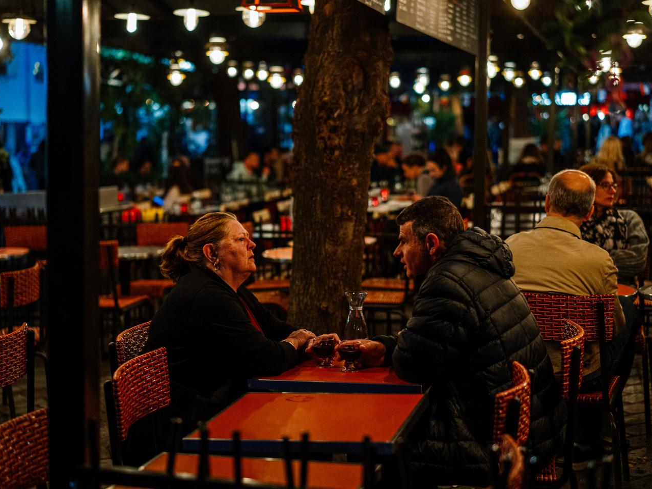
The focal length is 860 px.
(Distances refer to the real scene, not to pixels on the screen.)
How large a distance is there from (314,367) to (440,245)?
2.50 feet

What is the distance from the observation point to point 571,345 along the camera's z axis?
3351 millimetres

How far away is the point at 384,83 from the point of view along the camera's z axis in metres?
5.14

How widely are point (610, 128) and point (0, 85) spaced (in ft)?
64.2

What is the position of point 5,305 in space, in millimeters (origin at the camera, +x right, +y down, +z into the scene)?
(-2172, 416, 5822)

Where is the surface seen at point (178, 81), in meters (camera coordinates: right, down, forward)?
(-3.20, -3.54, 18.68)

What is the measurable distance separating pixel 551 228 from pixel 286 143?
29371 mm

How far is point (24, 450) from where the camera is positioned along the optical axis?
240 cm

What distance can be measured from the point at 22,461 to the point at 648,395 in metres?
4.17

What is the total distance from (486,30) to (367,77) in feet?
8.27

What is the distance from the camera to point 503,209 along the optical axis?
9709mm

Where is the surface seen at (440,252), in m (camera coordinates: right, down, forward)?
(0.46, 0.03, 3.46)

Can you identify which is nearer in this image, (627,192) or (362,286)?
(362,286)

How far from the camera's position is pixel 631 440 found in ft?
17.0

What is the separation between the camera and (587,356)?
14.5ft

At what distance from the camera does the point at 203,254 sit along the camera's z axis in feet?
12.3

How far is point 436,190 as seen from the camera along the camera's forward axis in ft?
33.2

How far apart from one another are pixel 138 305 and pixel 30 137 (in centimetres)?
1135

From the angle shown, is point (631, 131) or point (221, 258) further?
point (631, 131)

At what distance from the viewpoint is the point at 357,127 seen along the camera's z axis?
200 inches

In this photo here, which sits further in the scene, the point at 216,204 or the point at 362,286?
the point at 216,204

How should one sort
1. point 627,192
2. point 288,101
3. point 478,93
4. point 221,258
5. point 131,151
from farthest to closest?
point 288,101, point 131,151, point 627,192, point 478,93, point 221,258

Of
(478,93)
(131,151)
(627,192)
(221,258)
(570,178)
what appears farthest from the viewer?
(131,151)
